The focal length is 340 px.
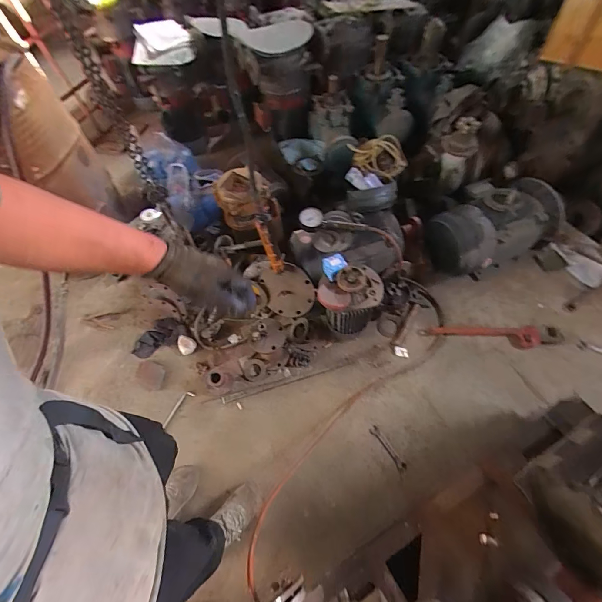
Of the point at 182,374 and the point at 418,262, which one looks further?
the point at 418,262

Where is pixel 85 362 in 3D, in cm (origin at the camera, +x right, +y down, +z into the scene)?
(-98.1, 28.0, 153.7)

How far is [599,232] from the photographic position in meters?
1.672

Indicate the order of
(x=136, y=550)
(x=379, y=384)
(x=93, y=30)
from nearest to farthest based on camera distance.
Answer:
(x=136, y=550)
(x=379, y=384)
(x=93, y=30)

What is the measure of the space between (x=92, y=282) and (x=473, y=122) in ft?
6.451

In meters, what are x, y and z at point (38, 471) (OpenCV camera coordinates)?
(-0.226, 0.147, 0.291)

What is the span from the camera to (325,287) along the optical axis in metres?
1.240

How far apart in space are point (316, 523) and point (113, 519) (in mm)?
980

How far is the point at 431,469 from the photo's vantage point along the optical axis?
121.1 cm

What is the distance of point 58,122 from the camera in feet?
4.538

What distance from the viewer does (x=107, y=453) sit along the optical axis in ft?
1.345

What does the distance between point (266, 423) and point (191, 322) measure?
594 millimetres

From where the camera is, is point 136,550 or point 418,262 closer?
point 136,550

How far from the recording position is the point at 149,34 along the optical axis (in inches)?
74.45

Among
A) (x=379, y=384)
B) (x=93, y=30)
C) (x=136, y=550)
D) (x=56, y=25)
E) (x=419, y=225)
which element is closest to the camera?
(x=136, y=550)

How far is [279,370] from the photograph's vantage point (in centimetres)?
143.7

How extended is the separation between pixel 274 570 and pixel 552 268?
1.793m

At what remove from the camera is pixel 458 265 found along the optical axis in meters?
1.523

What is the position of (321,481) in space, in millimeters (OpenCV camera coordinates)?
(73, 652, 1218)

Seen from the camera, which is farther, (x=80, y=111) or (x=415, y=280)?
(x=80, y=111)

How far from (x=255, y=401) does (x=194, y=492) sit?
1.248 ft

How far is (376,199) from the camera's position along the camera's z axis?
1454 mm

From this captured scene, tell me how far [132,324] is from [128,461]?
50.50 inches
